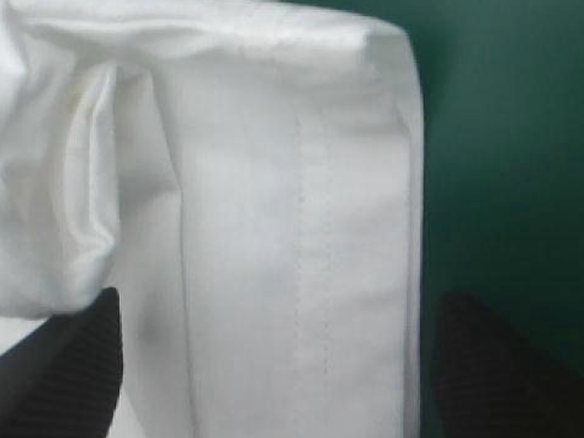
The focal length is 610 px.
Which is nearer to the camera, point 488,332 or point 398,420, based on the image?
point 488,332

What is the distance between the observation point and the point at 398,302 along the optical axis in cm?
12.8

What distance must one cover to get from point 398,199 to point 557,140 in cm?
3.1

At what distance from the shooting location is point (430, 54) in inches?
4.51

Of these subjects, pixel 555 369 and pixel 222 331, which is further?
pixel 222 331

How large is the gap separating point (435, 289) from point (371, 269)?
0.044 ft

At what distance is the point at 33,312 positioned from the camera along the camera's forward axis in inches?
4.18

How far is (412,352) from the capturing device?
0.428 ft

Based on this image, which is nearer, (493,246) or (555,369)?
(555,369)

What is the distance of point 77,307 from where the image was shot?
4.20 inches

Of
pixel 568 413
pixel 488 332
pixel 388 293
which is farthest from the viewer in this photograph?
pixel 388 293

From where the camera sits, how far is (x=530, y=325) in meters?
0.120

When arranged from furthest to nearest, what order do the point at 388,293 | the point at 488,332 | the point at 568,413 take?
1. the point at 388,293
2. the point at 488,332
3. the point at 568,413

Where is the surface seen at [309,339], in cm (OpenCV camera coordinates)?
(0.4, 2.7, 13.8)

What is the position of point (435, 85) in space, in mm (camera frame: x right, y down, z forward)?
(27, -25, 116)

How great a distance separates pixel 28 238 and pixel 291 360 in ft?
0.214

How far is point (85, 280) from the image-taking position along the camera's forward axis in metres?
0.109

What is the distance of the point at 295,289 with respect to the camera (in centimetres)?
13.6

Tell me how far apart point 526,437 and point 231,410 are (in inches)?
3.18

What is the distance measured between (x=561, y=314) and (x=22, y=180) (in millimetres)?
100

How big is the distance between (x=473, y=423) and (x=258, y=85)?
0.072 meters

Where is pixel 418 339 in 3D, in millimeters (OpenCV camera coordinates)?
(26, 25, 130)

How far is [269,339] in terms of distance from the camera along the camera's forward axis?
0.142 m
